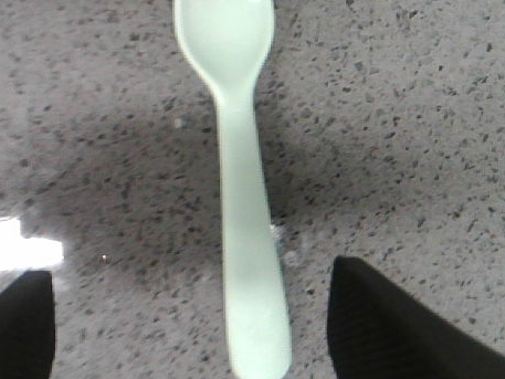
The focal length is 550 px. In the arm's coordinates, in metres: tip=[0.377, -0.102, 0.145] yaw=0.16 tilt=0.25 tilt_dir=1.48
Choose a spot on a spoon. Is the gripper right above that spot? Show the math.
Spoon: pixel (238, 140)
Going straight down, the gripper lands at: (174, 218)
Gap right in the image ≈ 0.020 m
Gap up in the image ≈ 0.029 m
Image right, in the arm's axes = (cos(yaw), sin(yaw)) = (cos(0.16), sin(0.16)) = (0.987, 0.159)
Image up, in the arm's axes = (-sin(yaw), cos(yaw)) = (-0.159, 0.987)
Move = gap right × image right + gap up × image up = 0.020 × (0.987, 0.159) + 0.029 × (-0.159, 0.987) = (0.015, 0.032) m
Target = tip + move = (0.377, -0.102) + (0.015, 0.032) = (0.392, -0.070) m
Length of the move = √(0.015² + 0.032²) = 0.035 m
Lined up (within 0.02 m)? 0.035 ≥ 0.02, so no
